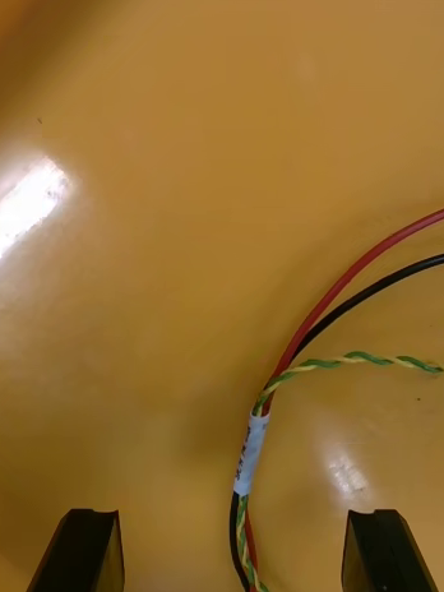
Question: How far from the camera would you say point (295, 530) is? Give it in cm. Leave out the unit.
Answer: 13.7

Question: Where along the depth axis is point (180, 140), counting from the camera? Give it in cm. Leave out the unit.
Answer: 10.1

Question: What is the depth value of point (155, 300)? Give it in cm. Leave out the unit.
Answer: 11.4

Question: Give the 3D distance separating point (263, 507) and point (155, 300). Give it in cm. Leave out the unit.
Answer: 6.4

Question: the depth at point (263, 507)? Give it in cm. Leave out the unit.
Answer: 13.4

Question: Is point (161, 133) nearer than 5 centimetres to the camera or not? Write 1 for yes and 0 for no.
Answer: 0

